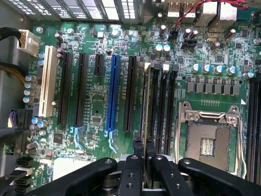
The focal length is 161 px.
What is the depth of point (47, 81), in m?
0.190
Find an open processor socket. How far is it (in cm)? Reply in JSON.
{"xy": [208, 143], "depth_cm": 18.6}
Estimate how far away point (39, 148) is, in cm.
20.3
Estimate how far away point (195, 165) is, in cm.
9.8
